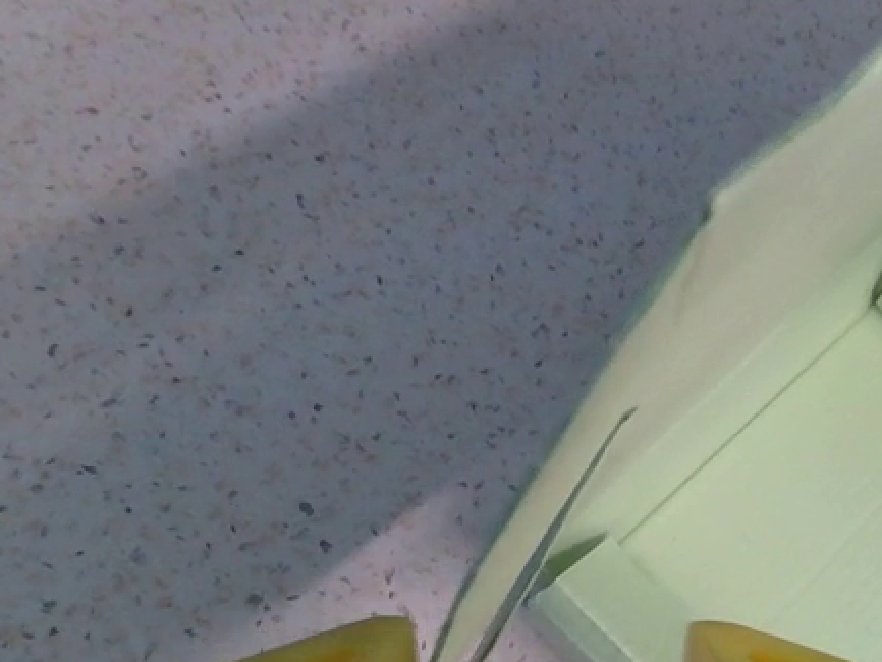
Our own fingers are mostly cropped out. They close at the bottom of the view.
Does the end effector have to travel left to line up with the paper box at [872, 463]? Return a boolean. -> False
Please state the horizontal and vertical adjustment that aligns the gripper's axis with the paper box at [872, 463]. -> 0.095m to the right, then 0.059m down
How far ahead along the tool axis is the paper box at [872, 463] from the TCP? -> Approx. 0.131m
